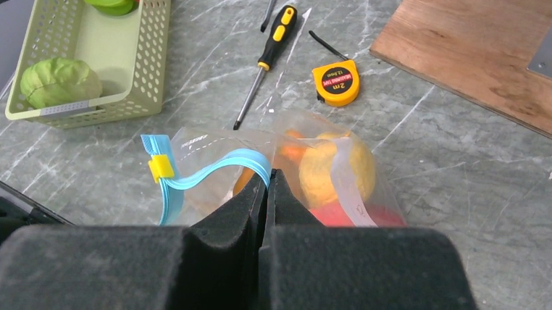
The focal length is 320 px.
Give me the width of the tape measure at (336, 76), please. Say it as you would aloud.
six centimetres
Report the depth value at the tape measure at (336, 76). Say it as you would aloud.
forty-one centimetres
